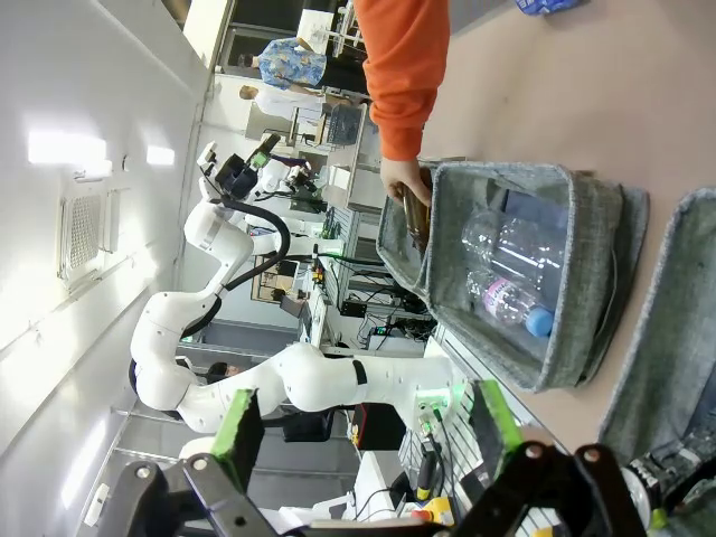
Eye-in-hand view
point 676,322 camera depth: 25.0 cm
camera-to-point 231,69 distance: 499.5 cm
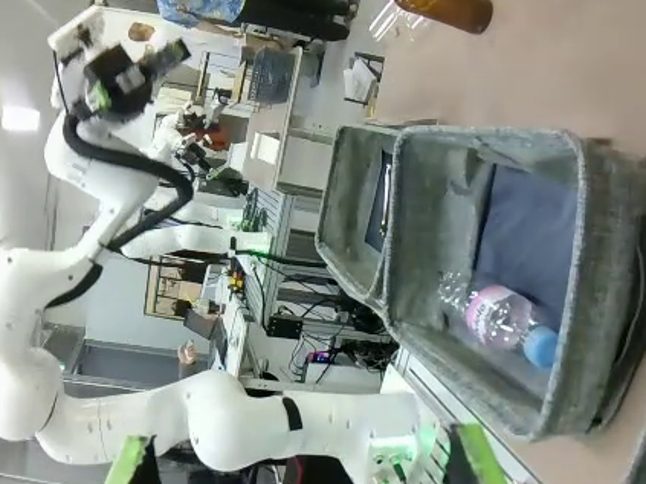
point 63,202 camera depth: 532.7 cm
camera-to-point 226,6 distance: 402.5 cm
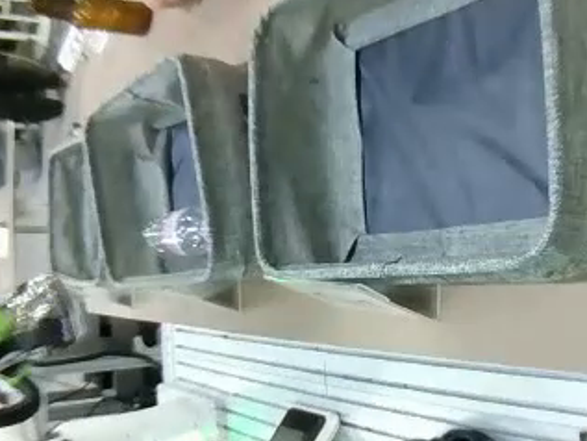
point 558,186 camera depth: 30.5 cm
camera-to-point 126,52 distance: 105.1 cm
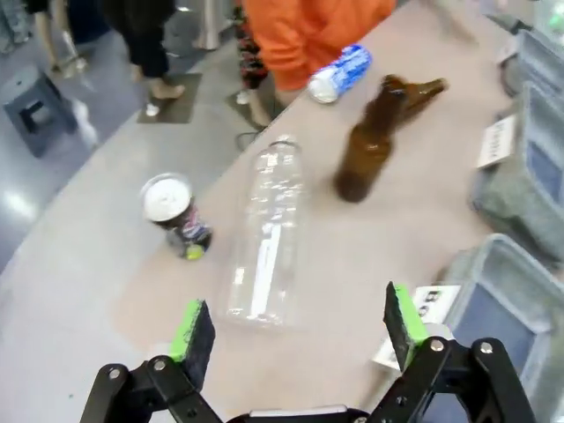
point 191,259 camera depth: 37.5 cm
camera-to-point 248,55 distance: 116.0 cm
